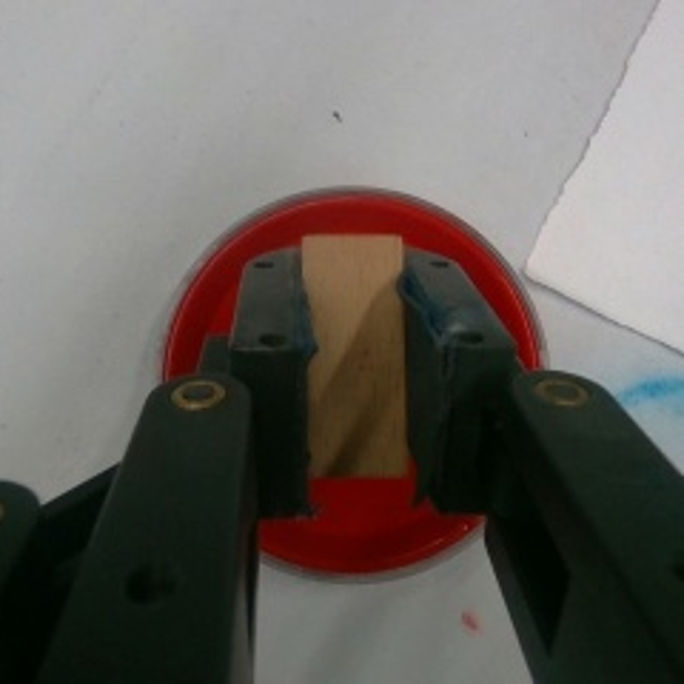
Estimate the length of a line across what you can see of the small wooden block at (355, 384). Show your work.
Real size ≈ 3.8 cm
Edges: (352, 237), (357, 473)
Size in pixels = √((357 - 352)² + (473 - 237)²) = 236 px
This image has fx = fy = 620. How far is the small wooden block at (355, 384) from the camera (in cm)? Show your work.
Distance = focal length × real size / size in pixels = 620 × 3.8 / 236 = 10.0 cm
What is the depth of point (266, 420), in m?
0.082
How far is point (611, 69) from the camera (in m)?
0.140
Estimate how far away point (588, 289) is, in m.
0.136
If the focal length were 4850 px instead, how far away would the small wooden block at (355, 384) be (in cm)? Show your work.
Distance = focal length × real size / size in pixels = 4850 × 3.8 / 236 = 78.1 cm
